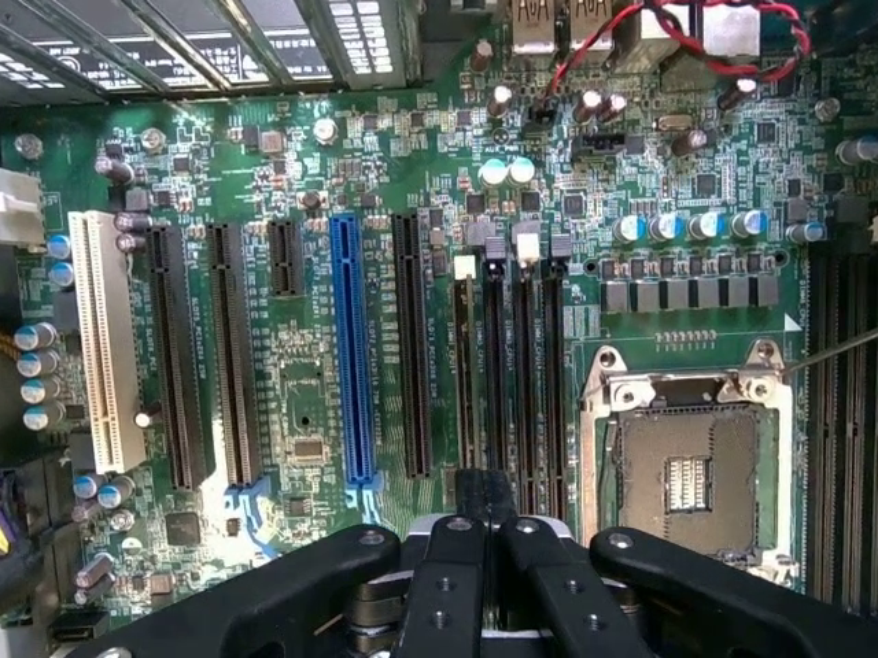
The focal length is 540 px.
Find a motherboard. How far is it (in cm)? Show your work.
Position in the image: (316, 305)
Opposite edges: (25, 340), (809, 299)
Size in pixels = √((809 - 25)² + (340 - 299)²) = 785 px
Real size ≈ 27.1 cm
Depth = focal length · real size / size in pixels = 540 · 27.1 / 785 = 18.6 cm
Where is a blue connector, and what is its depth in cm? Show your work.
Position in the image: (351, 339)
Opposite edges: (343, 214), (362, 485)
Size in pixels = √((362 - 343)² + (485 - 214)²) = 272 px
Real size ≈ 9.2 cm
Depth = focal length · real size / size in pixels = 540 · 9.2 / 272 = 18.3 cm
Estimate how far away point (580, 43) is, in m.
0.17
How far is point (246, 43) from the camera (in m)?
0.15
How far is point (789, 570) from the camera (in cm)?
19.6
